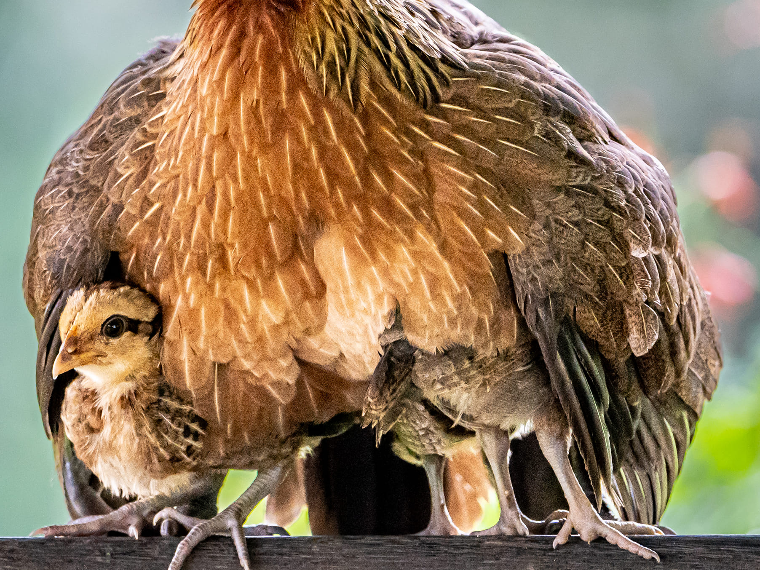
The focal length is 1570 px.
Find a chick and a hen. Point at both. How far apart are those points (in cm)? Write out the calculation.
Chick: pixel (131, 413), depth ≈ 59.1 cm
Hen: pixel (377, 202), depth ≈ 56.3 cm
Gap across the image ≈ 12.2 cm
Depth gap = 59.1 - 56.3 = 2.8 cm
Distance = √(gap across the image² + depth gap²) = √(12.2² + 2.8²) = 12.5 cm
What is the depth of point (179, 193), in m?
0.580
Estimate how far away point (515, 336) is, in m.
0.574
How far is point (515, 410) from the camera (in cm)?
58.5
